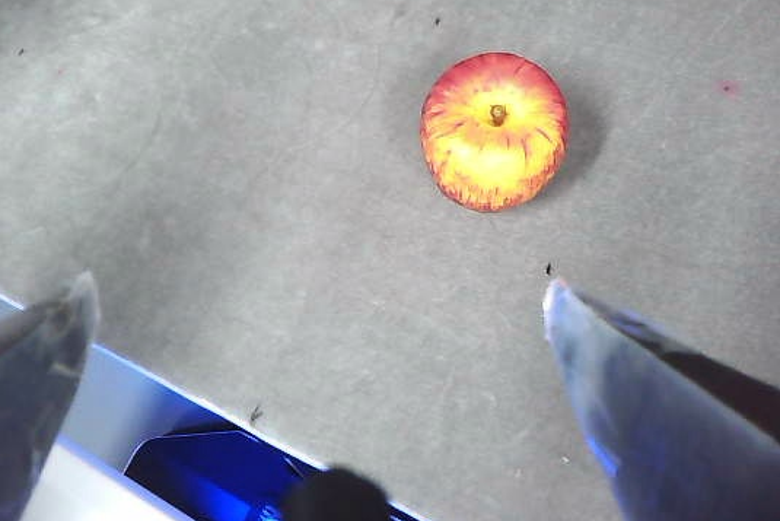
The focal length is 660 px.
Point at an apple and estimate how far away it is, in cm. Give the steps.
Pixel: (493, 129)
Endpoints: (494, 53), (494, 210)
Apparent size = 210 − 53 = 157 px
True size ≈ 7.5 cm
Depth = focal length × true size / apparent size = 660 × 7.5 / 157 = 31.5 cm
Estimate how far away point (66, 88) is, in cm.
45.9
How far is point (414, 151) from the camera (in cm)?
37.2
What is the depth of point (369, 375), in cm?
32.8
